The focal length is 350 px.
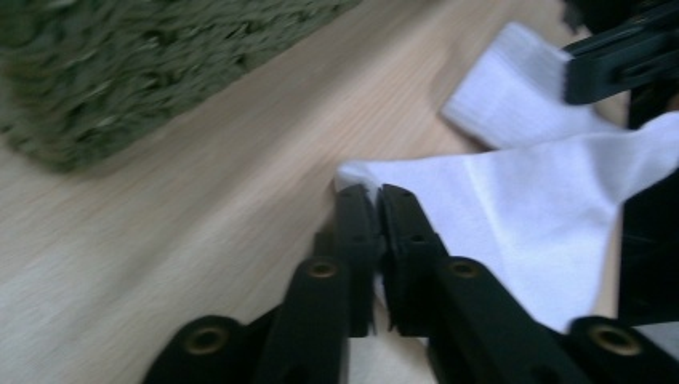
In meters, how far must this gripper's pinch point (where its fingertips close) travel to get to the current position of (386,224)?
0.03

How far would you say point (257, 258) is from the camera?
0.317 ft

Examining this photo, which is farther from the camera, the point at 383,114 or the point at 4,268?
the point at 383,114

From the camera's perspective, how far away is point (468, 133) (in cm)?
16.5

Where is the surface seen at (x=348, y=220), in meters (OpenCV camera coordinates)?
(0.002, 0.007, 0.084)

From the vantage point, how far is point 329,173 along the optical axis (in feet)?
0.39

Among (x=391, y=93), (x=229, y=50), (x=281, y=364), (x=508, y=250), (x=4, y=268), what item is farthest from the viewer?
(x=391, y=93)

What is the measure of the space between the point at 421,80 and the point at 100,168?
5.32 inches

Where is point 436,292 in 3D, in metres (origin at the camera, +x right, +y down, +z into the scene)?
(0.019, 0.020, 0.068)

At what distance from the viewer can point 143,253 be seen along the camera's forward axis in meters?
0.08

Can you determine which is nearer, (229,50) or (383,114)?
(229,50)

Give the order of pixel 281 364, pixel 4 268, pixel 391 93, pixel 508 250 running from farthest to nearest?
pixel 391 93
pixel 508 250
pixel 4 268
pixel 281 364

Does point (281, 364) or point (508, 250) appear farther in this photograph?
point (508, 250)

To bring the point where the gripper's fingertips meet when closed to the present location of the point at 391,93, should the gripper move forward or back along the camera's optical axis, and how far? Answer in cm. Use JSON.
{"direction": "forward", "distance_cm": 3.7}

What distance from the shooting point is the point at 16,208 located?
0.07 m

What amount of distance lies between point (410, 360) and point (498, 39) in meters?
0.15

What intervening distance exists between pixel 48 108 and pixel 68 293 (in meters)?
0.04

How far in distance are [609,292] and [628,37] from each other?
0.399ft

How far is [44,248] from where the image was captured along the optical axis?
7.5 cm

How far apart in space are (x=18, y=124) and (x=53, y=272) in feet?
0.10

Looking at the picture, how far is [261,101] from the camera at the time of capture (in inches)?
4.58

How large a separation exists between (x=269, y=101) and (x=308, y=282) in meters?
0.07

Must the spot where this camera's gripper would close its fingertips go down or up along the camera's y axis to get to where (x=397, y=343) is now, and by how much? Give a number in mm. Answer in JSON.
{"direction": "down", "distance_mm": 40}

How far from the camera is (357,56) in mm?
149

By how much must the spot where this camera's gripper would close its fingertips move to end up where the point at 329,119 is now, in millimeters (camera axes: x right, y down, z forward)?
(-14, -34, 14)

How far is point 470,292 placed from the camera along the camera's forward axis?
0.204ft

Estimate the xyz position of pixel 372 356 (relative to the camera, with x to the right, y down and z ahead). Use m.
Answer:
(0.009, 0.049, 0.103)
